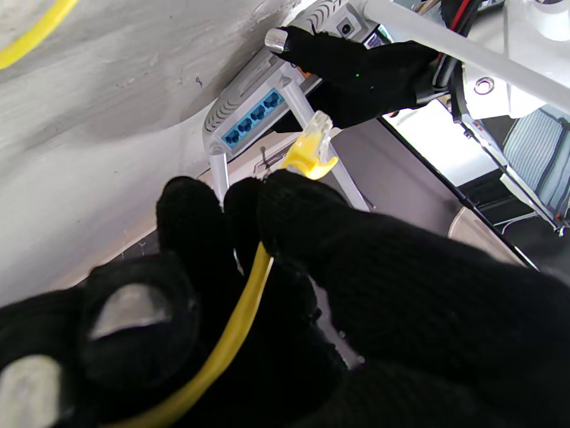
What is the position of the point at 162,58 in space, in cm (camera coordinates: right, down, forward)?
(-8.5, -10.8, 21.8)

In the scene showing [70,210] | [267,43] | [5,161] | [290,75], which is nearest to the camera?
[5,161]

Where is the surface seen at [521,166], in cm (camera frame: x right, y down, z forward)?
(109.1, -22.2, 162.7)

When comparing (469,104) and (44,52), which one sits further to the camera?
(469,104)

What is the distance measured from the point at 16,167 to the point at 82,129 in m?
0.05

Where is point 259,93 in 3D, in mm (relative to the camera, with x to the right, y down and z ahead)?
(-22, -99, 267)

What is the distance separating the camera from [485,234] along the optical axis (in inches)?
42.19

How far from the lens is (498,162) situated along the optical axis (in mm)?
1571

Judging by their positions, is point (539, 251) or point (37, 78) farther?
point (539, 251)

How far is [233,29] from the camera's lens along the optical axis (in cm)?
26.5

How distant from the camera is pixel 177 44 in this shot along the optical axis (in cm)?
22.0

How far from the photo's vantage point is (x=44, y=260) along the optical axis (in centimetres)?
33.4

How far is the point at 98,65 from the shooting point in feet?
0.57

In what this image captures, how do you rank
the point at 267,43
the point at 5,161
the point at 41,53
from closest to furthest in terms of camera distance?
1. the point at 41,53
2. the point at 5,161
3. the point at 267,43

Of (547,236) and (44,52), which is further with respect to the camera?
(547,236)

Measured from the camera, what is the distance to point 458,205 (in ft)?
3.53

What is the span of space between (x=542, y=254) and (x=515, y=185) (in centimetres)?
296.6

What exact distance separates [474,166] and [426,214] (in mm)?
3777

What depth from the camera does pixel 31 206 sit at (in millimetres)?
231

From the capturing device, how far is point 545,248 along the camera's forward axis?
3.88 metres

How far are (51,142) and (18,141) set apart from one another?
2.4 cm

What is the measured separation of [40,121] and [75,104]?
0.075 feet

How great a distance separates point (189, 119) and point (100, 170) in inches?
4.50
